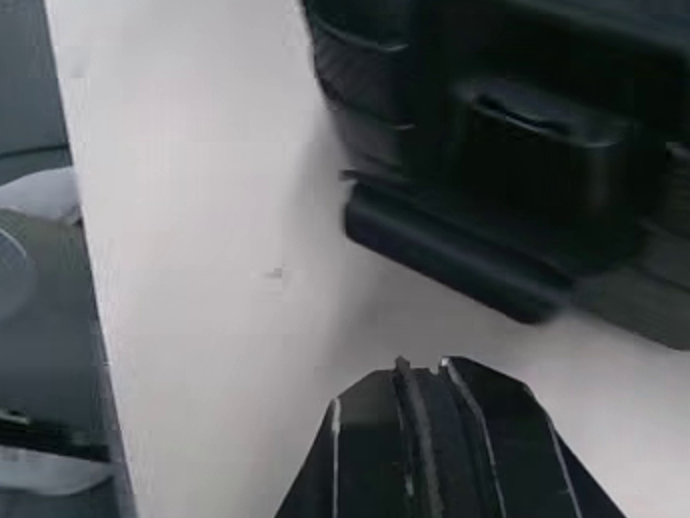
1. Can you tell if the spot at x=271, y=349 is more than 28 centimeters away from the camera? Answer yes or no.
No
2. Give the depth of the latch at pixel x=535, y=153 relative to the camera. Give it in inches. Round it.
4 inches
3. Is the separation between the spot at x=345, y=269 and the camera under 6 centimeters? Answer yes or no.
No
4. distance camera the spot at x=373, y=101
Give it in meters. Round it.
0.11 meters
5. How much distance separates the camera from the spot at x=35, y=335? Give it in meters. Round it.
0.32 meters
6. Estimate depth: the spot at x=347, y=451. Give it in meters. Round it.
0.07 meters
